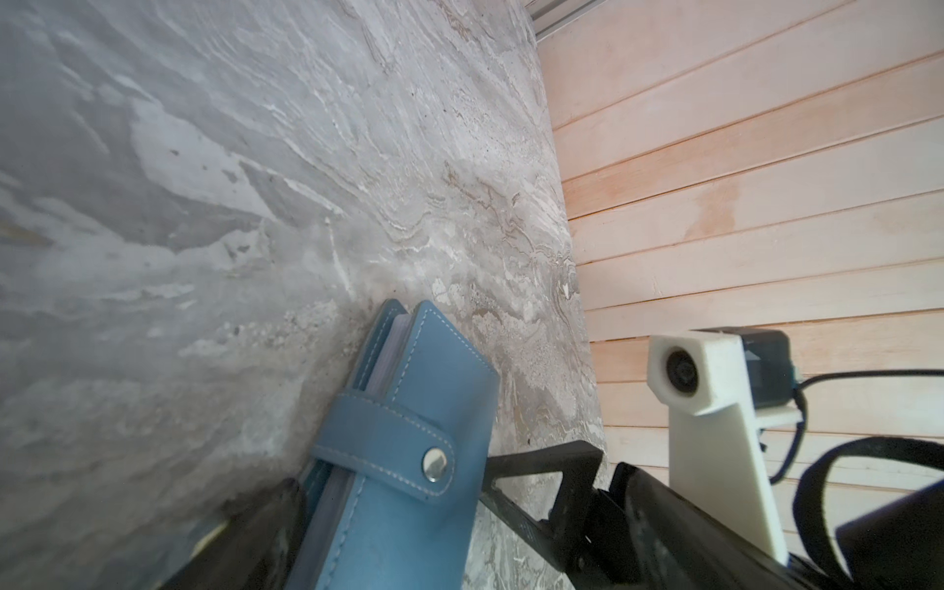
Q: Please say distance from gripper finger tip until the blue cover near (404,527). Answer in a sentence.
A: Distance from the claw tips to the blue cover near (404,527) is estimated at 27 mm.
